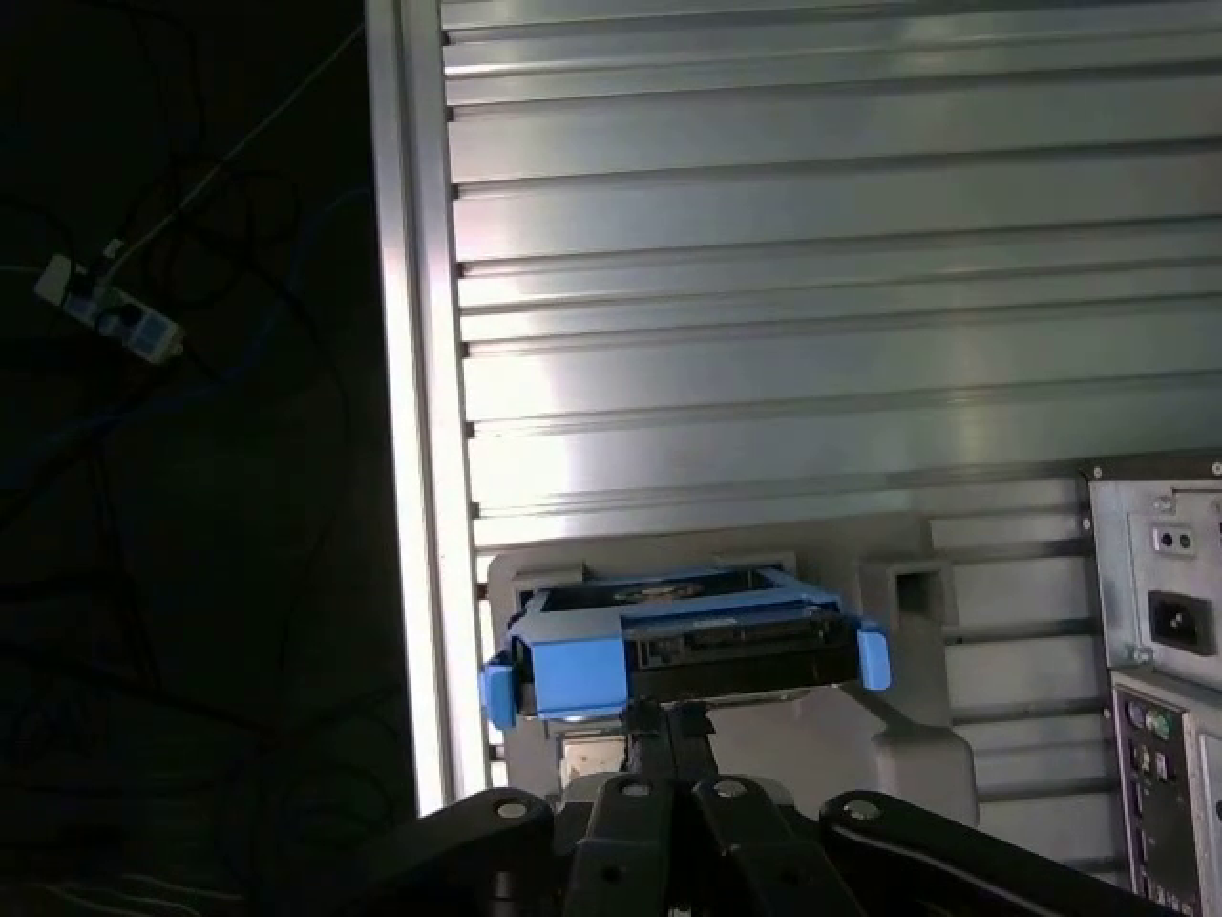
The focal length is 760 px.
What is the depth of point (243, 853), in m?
1.149
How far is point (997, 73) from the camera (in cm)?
37.6
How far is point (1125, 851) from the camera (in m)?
0.361
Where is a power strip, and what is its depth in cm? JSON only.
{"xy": [111, 314], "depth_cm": 112.9}
